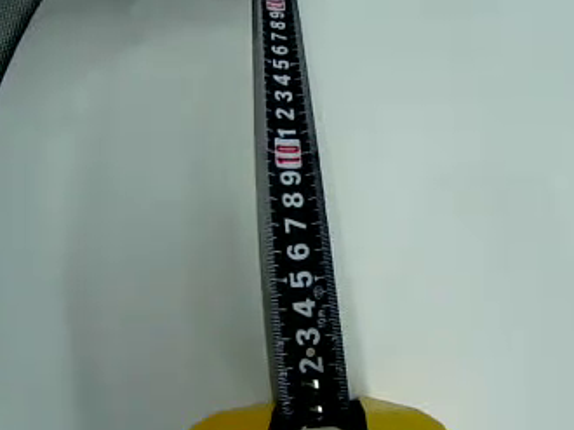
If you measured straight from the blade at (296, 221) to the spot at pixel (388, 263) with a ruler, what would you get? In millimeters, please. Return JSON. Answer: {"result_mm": 40}
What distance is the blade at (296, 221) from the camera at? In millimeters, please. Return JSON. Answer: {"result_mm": 132}
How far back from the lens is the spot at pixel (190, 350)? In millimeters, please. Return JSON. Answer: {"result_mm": 135}
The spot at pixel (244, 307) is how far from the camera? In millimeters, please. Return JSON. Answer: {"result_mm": 139}
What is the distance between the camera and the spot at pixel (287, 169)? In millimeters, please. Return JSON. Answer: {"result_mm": 139}
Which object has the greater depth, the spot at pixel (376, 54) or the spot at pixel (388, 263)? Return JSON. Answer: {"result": "spot at pixel (376, 54)"}
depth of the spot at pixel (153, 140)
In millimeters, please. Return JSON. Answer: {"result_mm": 168}
